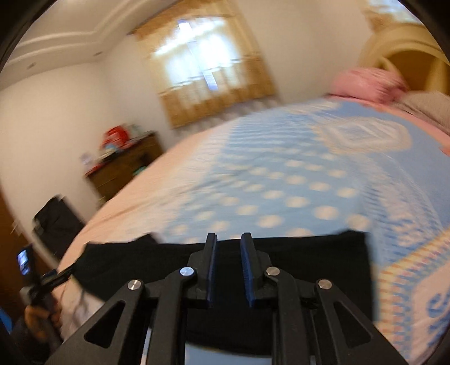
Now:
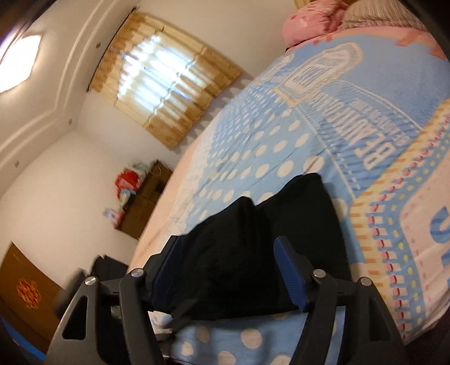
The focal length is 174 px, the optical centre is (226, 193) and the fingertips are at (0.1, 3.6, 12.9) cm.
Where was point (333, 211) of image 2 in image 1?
[369, 274]
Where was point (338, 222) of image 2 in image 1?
[370, 284]
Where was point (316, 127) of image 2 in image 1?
[360, 187]
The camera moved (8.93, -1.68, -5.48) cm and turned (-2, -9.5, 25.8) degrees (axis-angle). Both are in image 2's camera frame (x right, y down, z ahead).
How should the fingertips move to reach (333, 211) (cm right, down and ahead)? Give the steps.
In image 1: (369, 274)
Lens distortion: too large to triangulate
Depth ≈ 14.5 cm
Right of the camera ≈ 10.5 cm
Down from the camera ≈ 1.8 cm
Offset = (right, down, depth) − fingertips = (10.5, 1.8, 14.5) − (0.1, 3.6, 12.9) = (10.4, -1.8, 1.6) cm
Between the fingers? no
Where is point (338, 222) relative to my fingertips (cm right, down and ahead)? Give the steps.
In image 1: (370, 284)
Lens distortion: too large to triangulate
Depth ≈ 13.6 cm
Right of the camera ≈ 10.5 cm
Down from the camera ≈ 2.7 cm
Offset = (right, down, depth) − fingertips = (10.5, 2.7, 13.6) − (0.1, 3.6, 12.9) = (10.4, -0.9, 0.7) cm
Between the fingers? no
